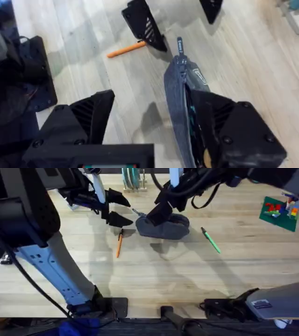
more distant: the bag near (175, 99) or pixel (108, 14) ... Pixel (108, 14)
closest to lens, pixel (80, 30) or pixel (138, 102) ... Pixel (138, 102)
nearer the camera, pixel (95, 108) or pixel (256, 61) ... Pixel (95, 108)
